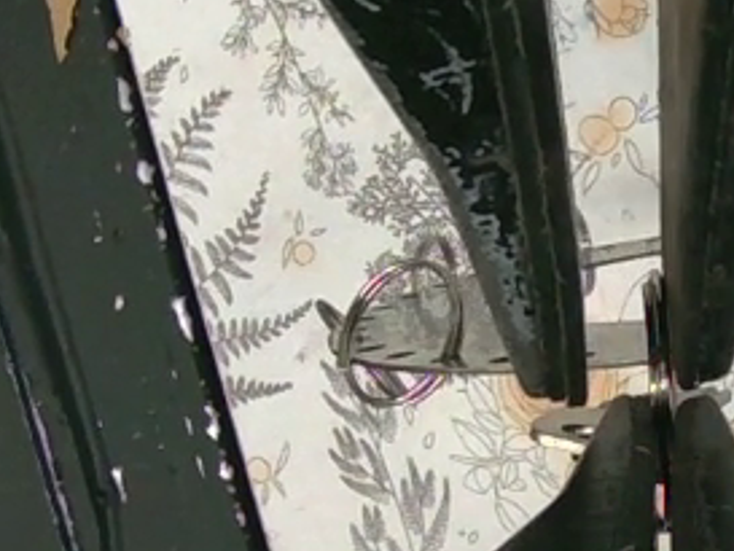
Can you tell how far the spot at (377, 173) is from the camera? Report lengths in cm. About 37.8 cm from the camera.
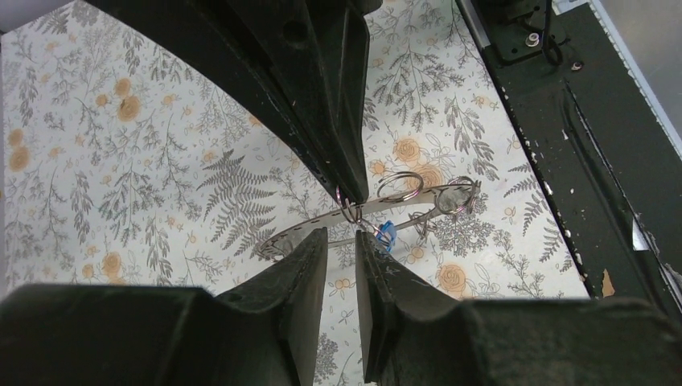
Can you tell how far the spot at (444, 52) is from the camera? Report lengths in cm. About 40.7 cm from the camera.
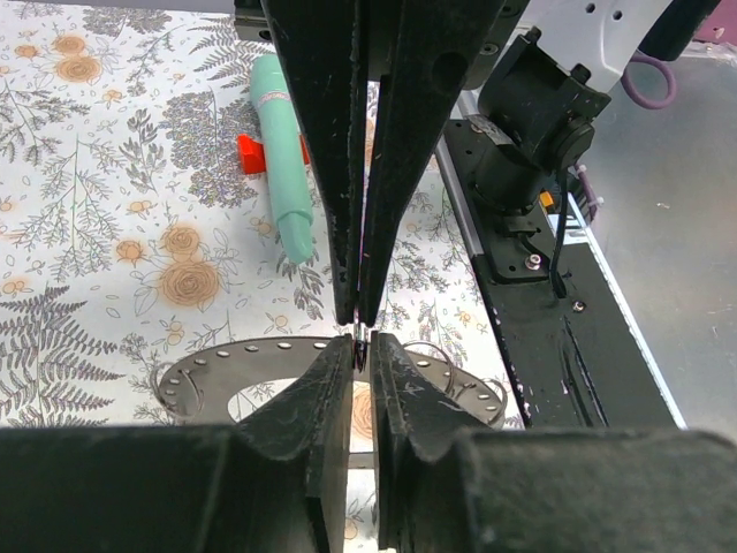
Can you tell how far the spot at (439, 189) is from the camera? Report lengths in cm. About 47.9 cm from the camera.
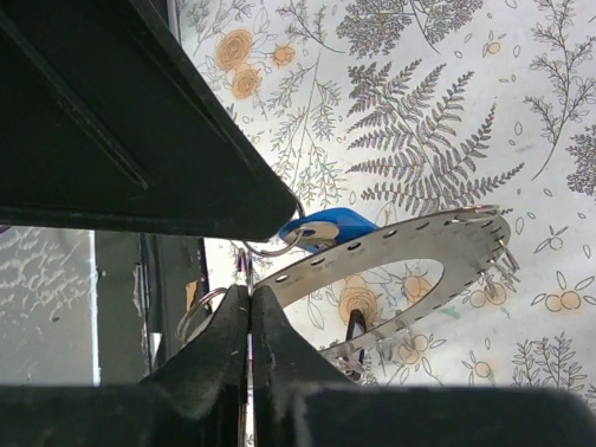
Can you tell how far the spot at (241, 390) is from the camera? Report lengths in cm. About 8.0 cm from the camera.
